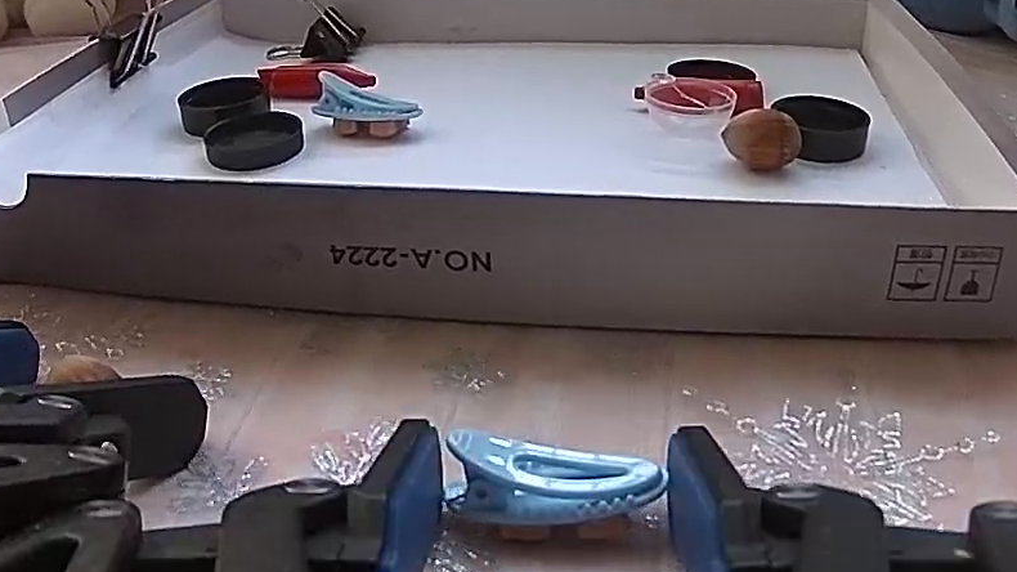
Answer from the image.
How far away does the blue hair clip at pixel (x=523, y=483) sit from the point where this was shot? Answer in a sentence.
Its depth is about 0.151 metres.
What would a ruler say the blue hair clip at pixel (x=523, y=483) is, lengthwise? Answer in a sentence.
I'd put the blue hair clip at pixel (x=523, y=483) at 0.031 metres.
